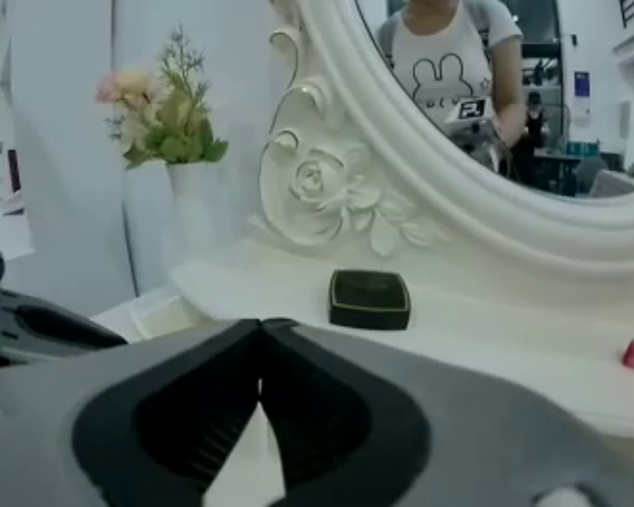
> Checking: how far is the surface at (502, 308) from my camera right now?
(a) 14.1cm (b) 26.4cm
(b)
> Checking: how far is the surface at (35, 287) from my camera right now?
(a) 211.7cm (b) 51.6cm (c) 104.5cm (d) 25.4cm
(b)
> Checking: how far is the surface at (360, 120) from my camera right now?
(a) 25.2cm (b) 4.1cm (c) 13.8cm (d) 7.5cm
(a)
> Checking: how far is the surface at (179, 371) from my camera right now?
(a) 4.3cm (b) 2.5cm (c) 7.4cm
(c)
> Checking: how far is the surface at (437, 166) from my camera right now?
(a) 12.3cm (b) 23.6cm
(b)
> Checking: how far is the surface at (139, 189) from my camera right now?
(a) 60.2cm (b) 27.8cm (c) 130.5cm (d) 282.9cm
(a)
